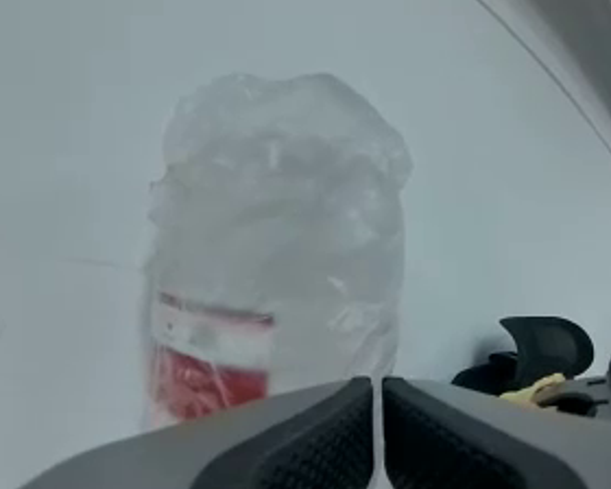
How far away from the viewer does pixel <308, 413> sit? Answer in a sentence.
The camera sees pixel <308, 413> at a depth of 3.3 inches.

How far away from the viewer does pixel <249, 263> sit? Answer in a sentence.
The camera sees pixel <249, 263> at a depth of 9.0 inches.

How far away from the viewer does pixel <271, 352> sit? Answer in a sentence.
The camera sees pixel <271, 352> at a depth of 8.8 inches.

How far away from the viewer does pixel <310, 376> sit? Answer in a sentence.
The camera sees pixel <310, 376> at a depth of 9.0 inches.

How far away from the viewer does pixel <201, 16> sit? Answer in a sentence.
The camera sees pixel <201, 16> at a depth of 17.2 inches.

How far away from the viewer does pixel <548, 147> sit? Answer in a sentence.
The camera sees pixel <548, 147> at a depth of 36.6 inches.

